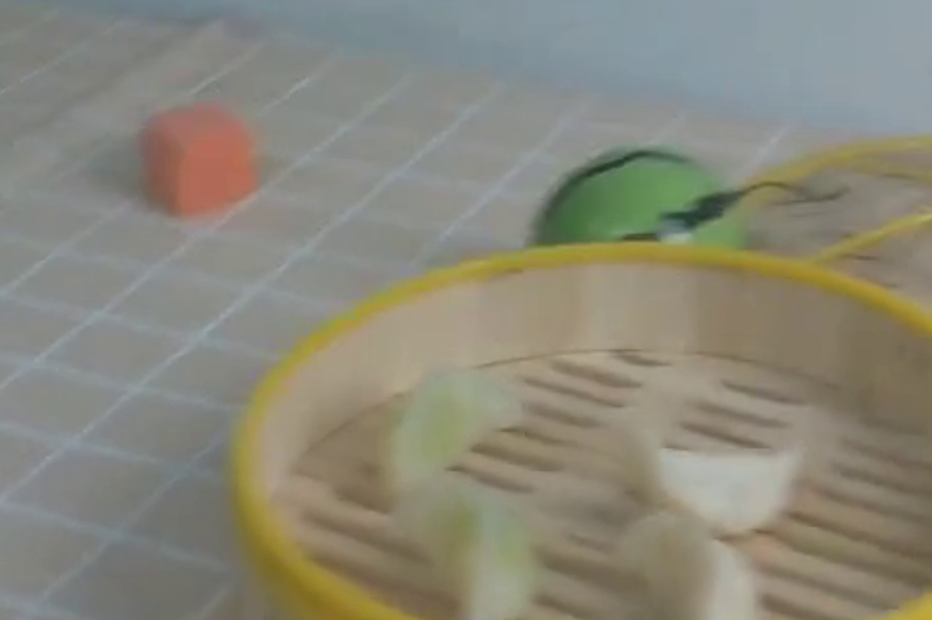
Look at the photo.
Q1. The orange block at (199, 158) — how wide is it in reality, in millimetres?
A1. 49 millimetres wide.

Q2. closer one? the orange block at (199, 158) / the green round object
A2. Going with the green round object.

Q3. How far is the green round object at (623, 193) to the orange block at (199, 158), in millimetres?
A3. I get 225 millimetres.

